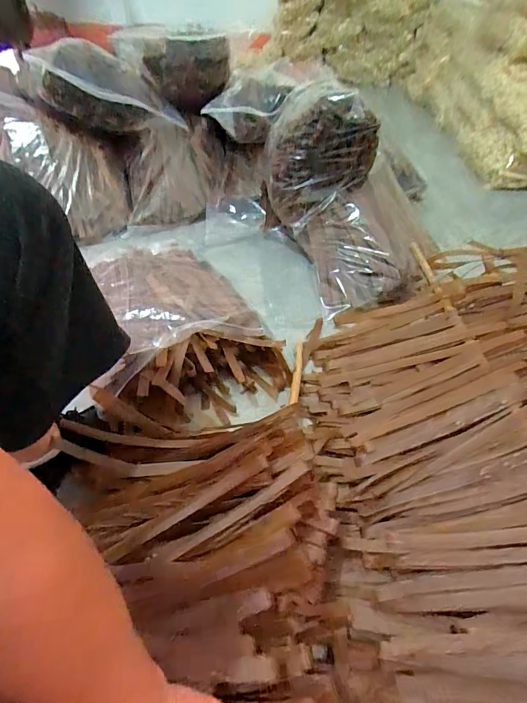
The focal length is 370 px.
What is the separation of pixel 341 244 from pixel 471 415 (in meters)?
0.544

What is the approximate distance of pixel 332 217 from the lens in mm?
956

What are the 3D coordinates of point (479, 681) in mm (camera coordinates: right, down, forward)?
(234, 357, 401)

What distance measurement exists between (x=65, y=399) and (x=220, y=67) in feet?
3.547

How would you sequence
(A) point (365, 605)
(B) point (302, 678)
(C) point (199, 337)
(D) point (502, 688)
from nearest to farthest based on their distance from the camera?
(B) point (302, 678) < (D) point (502, 688) < (A) point (365, 605) < (C) point (199, 337)

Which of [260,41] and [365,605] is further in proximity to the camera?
[260,41]

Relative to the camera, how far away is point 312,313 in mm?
905

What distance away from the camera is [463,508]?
51.5cm

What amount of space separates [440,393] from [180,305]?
1.636 ft

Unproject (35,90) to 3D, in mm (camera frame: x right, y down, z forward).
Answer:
(-638, -730, 1034)

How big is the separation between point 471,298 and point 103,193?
3.551ft

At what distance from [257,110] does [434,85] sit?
1415 millimetres

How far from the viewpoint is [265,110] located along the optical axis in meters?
1.126

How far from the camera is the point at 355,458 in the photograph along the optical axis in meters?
0.598

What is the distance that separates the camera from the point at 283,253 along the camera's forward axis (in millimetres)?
1075

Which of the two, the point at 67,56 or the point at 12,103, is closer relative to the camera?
the point at 67,56

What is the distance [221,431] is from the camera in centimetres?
59.4

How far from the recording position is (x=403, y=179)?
120.9cm

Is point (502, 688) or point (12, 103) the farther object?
point (12, 103)

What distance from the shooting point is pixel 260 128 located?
3.883ft

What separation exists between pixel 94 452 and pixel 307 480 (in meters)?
0.327

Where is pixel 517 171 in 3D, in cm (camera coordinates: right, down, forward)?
(92.9, -65.9, 135.2)

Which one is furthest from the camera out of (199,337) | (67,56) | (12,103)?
(12,103)
